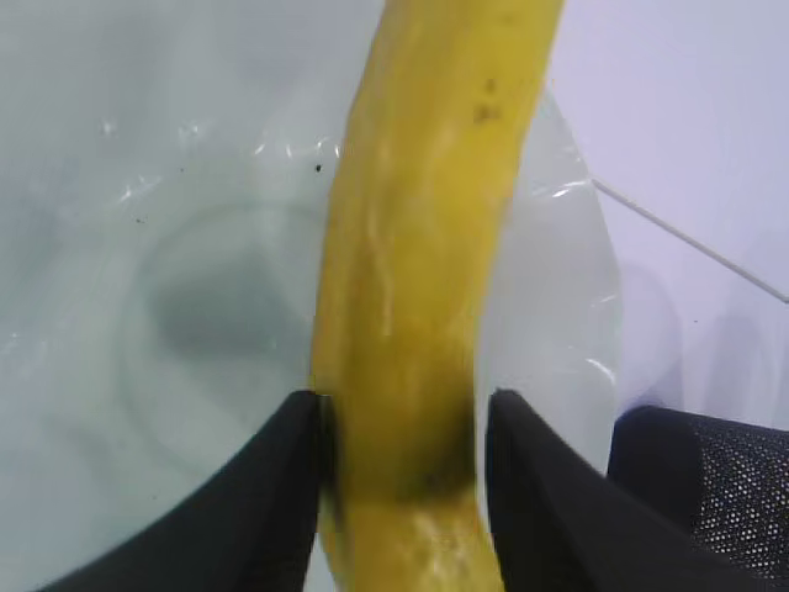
What tool-frame translation puts the tip on the banana in cm?

Right 0.7 cm, then up 6.6 cm, then forward 0.7 cm

